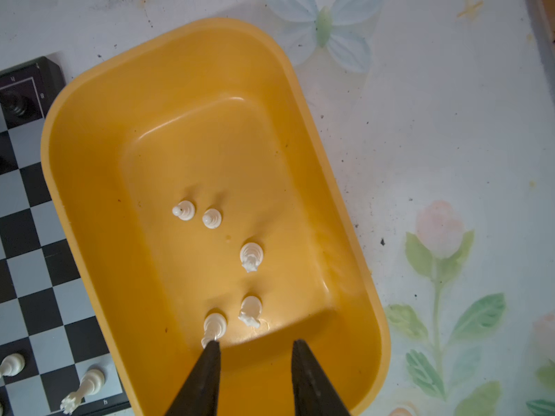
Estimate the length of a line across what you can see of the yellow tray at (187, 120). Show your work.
True size ≈ 16.3 cm
Opposite edges: (86, 288), (339, 194)
Size in the image = √((339 − 86)² + (288 − 194)²) = 270 px
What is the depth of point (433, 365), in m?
0.204
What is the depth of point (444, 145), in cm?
20.1
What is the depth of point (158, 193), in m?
0.204
